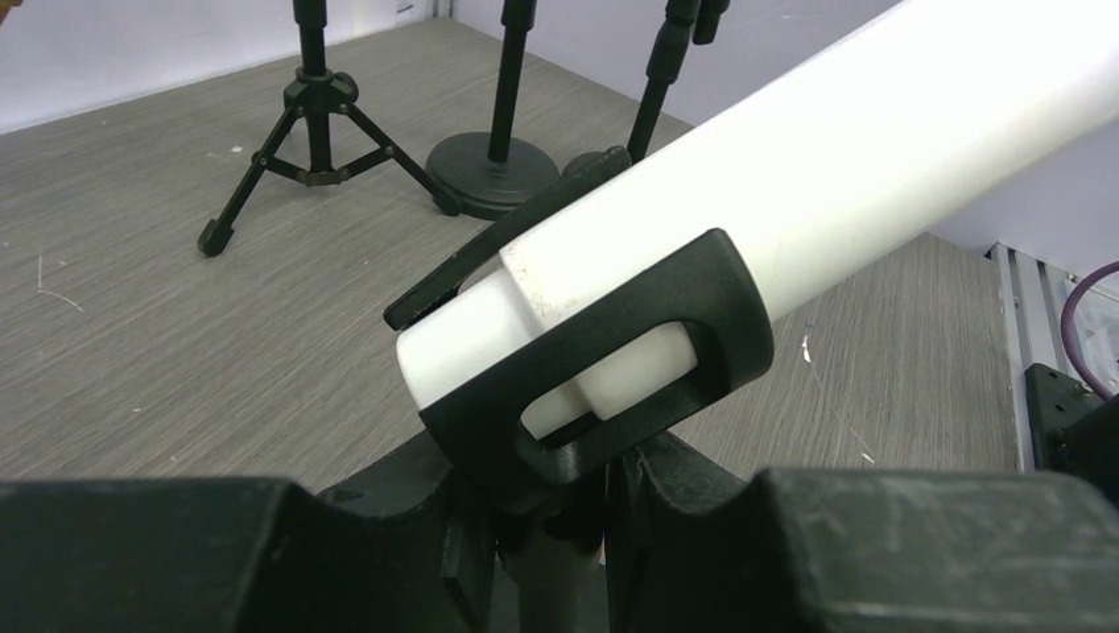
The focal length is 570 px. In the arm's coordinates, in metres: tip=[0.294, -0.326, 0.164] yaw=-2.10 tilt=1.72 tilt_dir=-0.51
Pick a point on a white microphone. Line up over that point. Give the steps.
White microphone: at (965, 85)
Where the gripper would land: (491, 610)
Error right in the picture ≈ 0.038 m
Error up in the picture ≈ -0.025 m (as if seen from straight overhead; perspective puts the point's pixel above the landing spot)
Picture right, in the arm's axes = (cos(yaw), sin(yaw)) = (cos(-2.10), sin(-2.10)) = (-0.505, -0.863)
Picture up, in the arm's axes = (-sin(yaw), cos(yaw)) = (0.863, -0.505)
Move = error right · picture right + error up · picture up = 0.038 · (-0.505, -0.863) + (-0.025) · (0.863, -0.505) = (-0.041, -0.020) m
New position = tip + move = (0.294, -0.326) + (-0.041, -0.020) = (0.253, -0.346) m
Distance to move = √((-0.041)² + (-0.020)²) = 0.046 m
Lined up before the move (within 0.02 m)? 0.046 ≥ 0.02, so no
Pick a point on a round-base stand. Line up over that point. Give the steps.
Round-base stand: at (491, 185)
Where the gripper would land: (491, 610)
Error right in the picture ≈ -0.029 m
Error up in the picture ≈ 0.301 m
Picture right, in the arm's axes = (cos(yaw), sin(yaw)) = (cos(-2.10), sin(-2.10)) = (-0.505, -0.863)
Picture up, in the arm's axes = (-sin(yaw), cos(yaw)) = (0.863, -0.505)
Move = error right · picture right + error up · picture up = -0.029 · (-0.505, -0.863) + 0.301 · (0.863, -0.505) = (0.274, -0.127) m
New position = tip + move = (0.294, -0.326) + (0.274, -0.127) = (0.568, -0.453) m
Distance to move = √(0.274² + (-0.127)²) = 0.302 m
Lined up before the move (within 0.02 m)? 0.302 ≥ 0.02, so no
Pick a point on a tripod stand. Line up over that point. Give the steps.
Tripod stand: at (319, 95)
Where the gripper would land: (491, 610)
Error right in the picture ≈ -0.142 m
Error up in the picture ≈ 0.262 m
Picture right, in the arm's axes = (cos(yaw), sin(yaw)) = (cos(-2.10), sin(-2.10)) = (-0.505, -0.863)
Picture up, in the arm's axes = (-sin(yaw), cos(yaw)) = (0.863, -0.505)
Move = error right · picture right + error up · picture up = -0.142 · (-0.505, -0.863) + 0.262 · (0.863, -0.505) = (0.298, -0.010) m
New position = tip + move = (0.294, -0.326) + (0.298, -0.010) = (0.592, -0.336) m
Distance to move = √(0.298² + (-0.010)²) = 0.298 m
Lined up before the move (within 0.02 m)? 0.298 ≥ 0.02, so no
